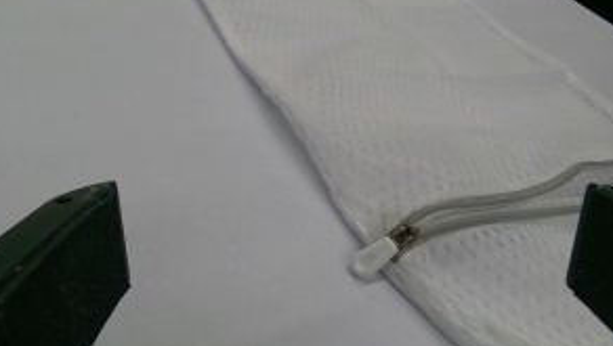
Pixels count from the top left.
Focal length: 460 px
Between point <164, 323> and point <284, 145>, the nearer to the camera turns out to be point <164, 323>.
Between point <99, 32> and point <572, 319>, the nearer to the camera turns out to be point <572, 319>.
Between point <162, 286> and point <473, 277>, the nearer to the camera turns out to be point <162, 286>.
From the lens, point <483, 61> is about 37.0 cm away.
